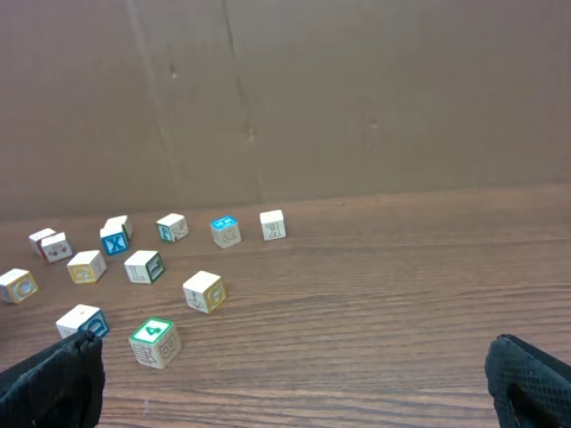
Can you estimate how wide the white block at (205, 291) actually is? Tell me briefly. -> The white block at (205, 291) is approximately 4.4 cm in width.
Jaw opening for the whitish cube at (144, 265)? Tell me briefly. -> The whitish cube at (144, 265) measures 4.4 cm across.
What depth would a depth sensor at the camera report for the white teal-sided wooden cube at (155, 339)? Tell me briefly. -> The z-distance from the camera to the white teal-sided wooden cube at (155, 339) is 33.5 cm.
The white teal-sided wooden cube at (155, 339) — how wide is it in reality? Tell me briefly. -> The real-world width of the white teal-sided wooden cube at (155, 339) is close to 4.6 cm.
